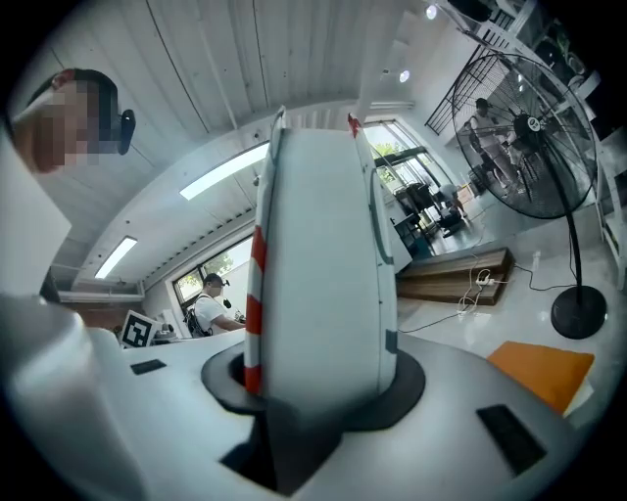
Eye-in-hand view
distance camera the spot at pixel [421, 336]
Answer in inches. 44.4 in
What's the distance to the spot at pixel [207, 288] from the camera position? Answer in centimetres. 153.5 cm
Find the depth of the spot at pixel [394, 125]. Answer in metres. 4.765 m
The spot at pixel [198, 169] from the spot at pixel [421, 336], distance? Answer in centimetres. 320.7 cm
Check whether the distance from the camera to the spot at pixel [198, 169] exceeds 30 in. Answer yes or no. Yes
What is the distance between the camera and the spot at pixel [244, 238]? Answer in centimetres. 342.0 cm
